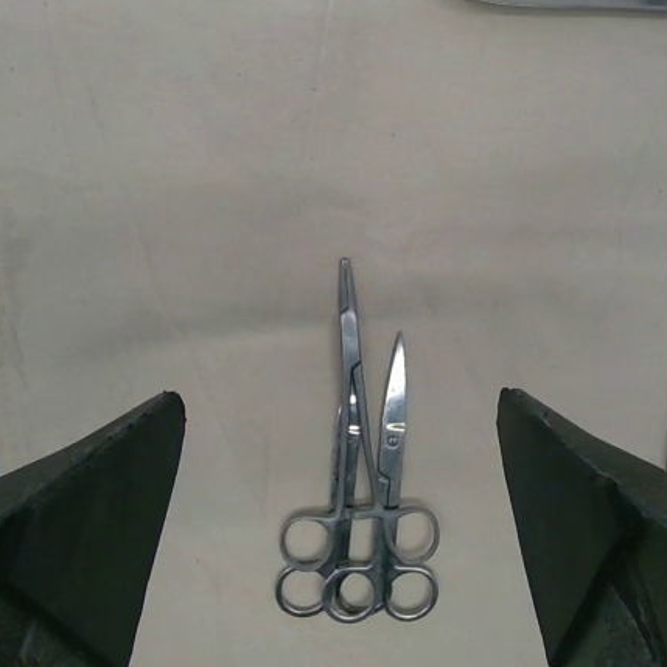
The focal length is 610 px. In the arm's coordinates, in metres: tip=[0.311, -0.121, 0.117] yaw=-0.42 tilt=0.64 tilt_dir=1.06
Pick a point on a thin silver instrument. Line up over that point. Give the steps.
Thin silver instrument: pixel (387, 565)
Spot straight below the gripper: (333, 309)
Gap right in the picture ≈ 0.025 m
Gap up in the picture ≈ -0.119 m
Picture right, in the arm's axes = (cos(yaw), sin(yaw)) = (cos(-0.42), sin(-0.42)) = (0.913, -0.408)
Picture up, in the arm's axes = (-sin(yaw), cos(yaw)) = (0.408, 0.913)
Move = gap right * picture right + gap up * picture up = 0.025 * (0.913, -0.408) + (-0.119) * (0.408, 0.913) = (-0.026, -0.119) m
New position = tip + move = (0.311, -0.121) + (-0.026, -0.119) = (0.285, -0.240) m
Distance to move = sqrt((-0.026)^2 + (-0.119)^2) = 0.122 m
Lined up already (within 0.02 m)? 0.122 >= 0.02, so no
